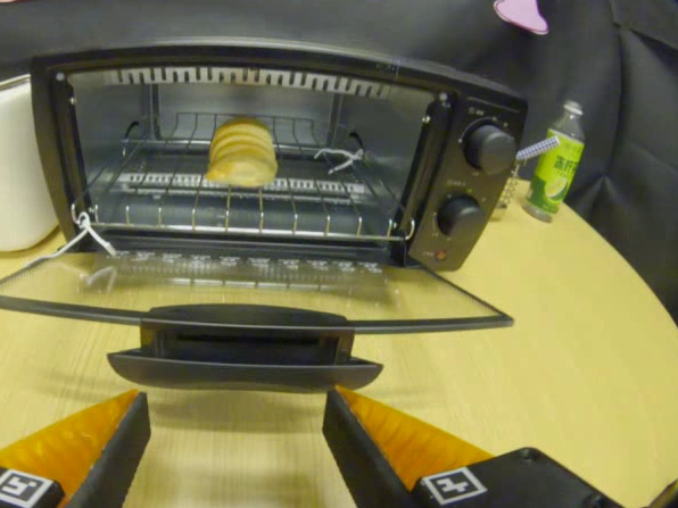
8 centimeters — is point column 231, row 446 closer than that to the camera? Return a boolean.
false
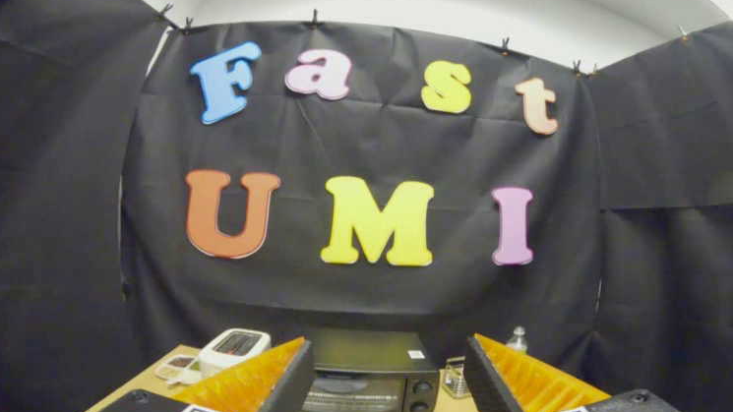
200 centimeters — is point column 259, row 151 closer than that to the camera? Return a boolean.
true
